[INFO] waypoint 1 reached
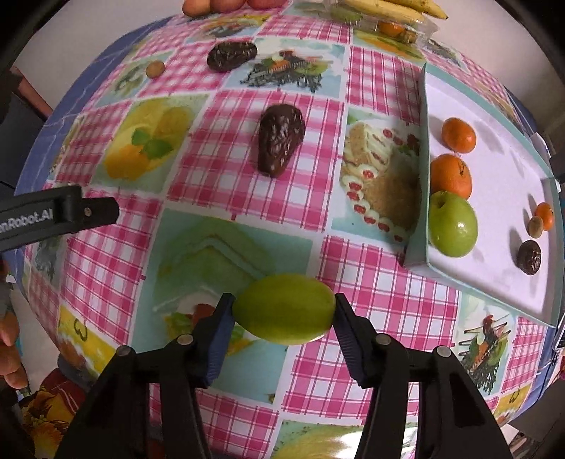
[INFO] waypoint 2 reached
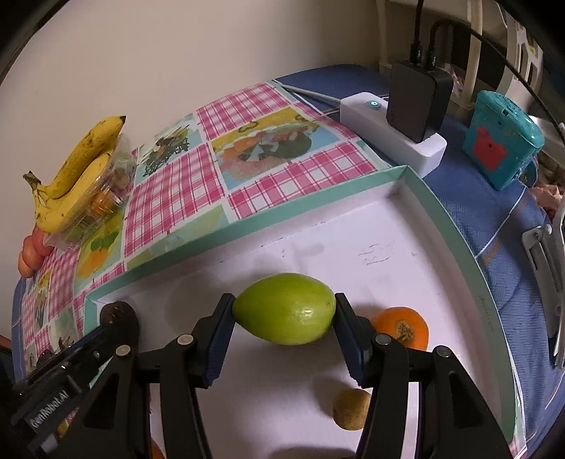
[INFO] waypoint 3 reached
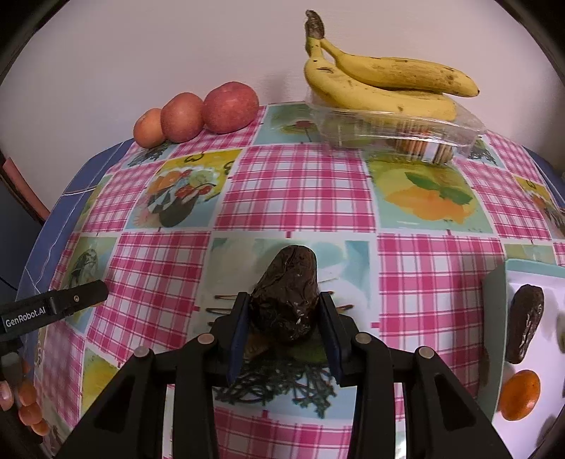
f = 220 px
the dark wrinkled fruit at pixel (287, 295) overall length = 5.3 cm
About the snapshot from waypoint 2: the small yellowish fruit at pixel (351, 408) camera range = 7.9 cm
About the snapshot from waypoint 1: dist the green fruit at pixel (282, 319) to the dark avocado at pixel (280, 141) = 10.6 cm
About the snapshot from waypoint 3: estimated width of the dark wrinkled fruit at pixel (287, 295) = 3.4 cm
